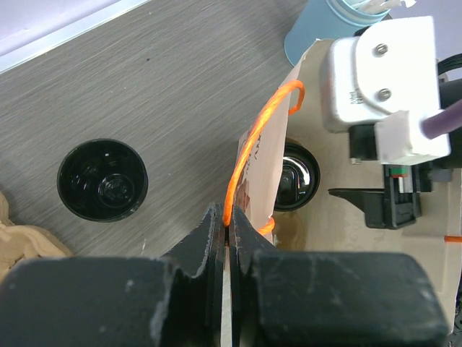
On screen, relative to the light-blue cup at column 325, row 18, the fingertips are lower.
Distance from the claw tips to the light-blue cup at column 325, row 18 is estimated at 0.389 meters.
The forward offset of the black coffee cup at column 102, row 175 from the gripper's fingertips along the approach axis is 0.155 meters.
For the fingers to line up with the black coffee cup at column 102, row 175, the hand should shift 0.164 meters to the left.
